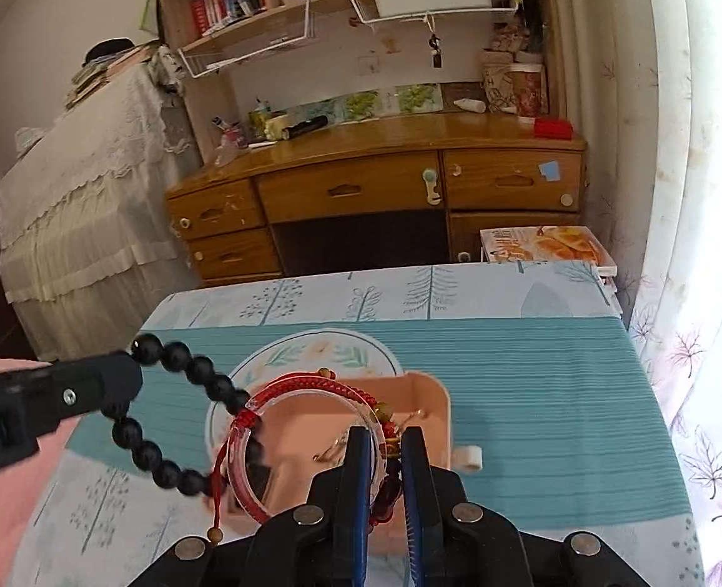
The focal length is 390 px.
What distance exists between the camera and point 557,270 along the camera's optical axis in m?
0.50

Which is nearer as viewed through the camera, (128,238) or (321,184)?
(321,184)

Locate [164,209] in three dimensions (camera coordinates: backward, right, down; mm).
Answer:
(-1347, -761, -345)

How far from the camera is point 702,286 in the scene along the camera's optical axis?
1.053 feet

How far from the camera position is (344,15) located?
1268 millimetres

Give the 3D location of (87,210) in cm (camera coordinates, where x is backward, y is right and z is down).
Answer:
(-132.2, -116.3, -39.2)

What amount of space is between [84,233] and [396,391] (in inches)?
63.41

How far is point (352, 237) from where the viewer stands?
1.20 m

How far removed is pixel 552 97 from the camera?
3.332 feet

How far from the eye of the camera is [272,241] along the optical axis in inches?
48.81

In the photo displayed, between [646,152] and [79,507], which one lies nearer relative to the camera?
[79,507]

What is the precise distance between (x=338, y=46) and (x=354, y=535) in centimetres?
167.2

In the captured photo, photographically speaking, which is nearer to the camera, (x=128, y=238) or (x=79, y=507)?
(x=79, y=507)

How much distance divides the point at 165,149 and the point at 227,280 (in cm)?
59.6

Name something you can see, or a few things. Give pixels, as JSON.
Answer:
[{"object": "red string bracelet", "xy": [264, 416]}, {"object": "lace-covered bed", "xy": [85, 211]}]

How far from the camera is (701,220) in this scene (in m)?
0.32

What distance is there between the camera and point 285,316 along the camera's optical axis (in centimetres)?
54.1

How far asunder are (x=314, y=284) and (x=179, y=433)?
11.78 inches
